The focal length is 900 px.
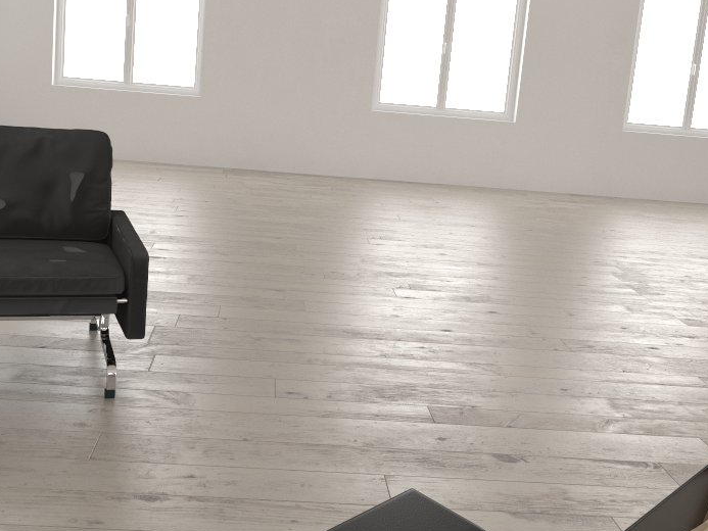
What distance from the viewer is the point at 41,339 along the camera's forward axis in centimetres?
412

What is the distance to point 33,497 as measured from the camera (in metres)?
2.72

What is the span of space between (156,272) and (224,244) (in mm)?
1022

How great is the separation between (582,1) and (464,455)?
28.6 feet

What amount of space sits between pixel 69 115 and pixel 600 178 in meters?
6.51

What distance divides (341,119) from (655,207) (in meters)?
3.83

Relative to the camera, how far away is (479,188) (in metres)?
11.0

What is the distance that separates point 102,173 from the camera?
404 centimetres

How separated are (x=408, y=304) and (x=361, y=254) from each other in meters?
1.33

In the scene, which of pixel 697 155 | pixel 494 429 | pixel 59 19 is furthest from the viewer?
pixel 697 155

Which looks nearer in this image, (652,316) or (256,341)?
(256,341)

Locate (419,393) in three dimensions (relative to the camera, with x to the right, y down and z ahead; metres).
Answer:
(0.28, 0.54, 3.89)

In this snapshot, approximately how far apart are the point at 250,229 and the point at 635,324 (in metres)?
3.12

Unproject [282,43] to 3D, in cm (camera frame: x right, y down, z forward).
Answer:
(-85, -263, 1057)

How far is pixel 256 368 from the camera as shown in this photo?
4.01 m

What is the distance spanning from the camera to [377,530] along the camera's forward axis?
1.92 m

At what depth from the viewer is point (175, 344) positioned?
166 inches

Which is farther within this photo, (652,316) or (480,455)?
(652,316)

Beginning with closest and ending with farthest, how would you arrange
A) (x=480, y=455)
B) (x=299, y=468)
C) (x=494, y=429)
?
(x=299, y=468)
(x=480, y=455)
(x=494, y=429)

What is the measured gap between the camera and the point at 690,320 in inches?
219

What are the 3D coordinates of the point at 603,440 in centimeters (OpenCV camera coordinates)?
(97, 68, 358)

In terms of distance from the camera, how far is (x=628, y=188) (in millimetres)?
11345

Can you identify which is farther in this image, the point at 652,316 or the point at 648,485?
the point at 652,316
